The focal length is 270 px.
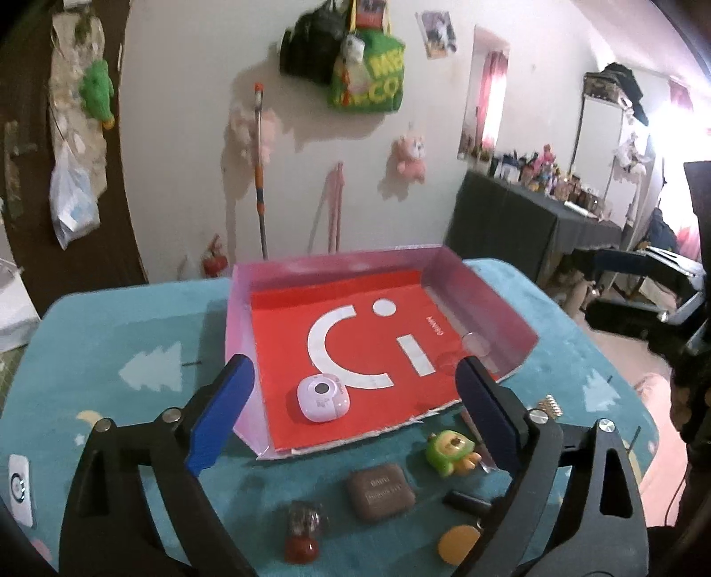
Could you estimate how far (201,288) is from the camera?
1.248ft

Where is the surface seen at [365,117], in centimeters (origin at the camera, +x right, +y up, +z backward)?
(5.7, 77.9, -112.3)

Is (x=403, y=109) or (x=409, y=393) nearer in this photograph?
(x=409, y=393)

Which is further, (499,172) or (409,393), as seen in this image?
(499,172)

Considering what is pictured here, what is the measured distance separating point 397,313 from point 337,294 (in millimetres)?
87

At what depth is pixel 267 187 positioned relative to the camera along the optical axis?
1.182m

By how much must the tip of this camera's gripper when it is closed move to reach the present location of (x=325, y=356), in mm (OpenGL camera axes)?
(-31, -49, -174)

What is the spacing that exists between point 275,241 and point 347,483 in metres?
1.291

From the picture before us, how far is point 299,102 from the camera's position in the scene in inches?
39.26

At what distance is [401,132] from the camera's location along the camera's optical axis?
1215mm

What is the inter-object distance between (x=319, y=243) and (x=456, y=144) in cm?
95.8

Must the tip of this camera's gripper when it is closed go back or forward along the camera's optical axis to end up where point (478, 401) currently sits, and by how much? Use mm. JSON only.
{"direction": "back", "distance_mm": 44}

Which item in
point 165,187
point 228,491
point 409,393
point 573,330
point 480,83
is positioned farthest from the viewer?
point 480,83

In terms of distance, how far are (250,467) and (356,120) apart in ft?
4.316

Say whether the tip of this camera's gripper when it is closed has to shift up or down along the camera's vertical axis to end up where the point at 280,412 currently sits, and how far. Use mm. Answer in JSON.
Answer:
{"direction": "down", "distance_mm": 89}

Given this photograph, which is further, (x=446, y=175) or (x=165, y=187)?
(x=446, y=175)

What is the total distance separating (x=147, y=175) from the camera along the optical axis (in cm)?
93.4

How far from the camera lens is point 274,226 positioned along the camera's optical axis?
130.1 centimetres

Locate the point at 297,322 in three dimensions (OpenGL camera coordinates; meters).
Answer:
(-0.071, -0.051, -0.344)

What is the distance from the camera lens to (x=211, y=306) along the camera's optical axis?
353 millimetres

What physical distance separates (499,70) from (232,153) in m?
1.573

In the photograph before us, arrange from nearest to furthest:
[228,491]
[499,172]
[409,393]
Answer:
[228,491] < [409,393] < [499,172]

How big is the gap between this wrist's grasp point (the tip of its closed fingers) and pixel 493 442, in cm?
7.8

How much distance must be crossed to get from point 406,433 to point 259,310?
238 mm

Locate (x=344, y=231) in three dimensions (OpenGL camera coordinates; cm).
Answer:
(-4.6, 27.7, -144.7)

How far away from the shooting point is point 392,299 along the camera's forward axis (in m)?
0.398

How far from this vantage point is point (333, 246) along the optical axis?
1.435 metres
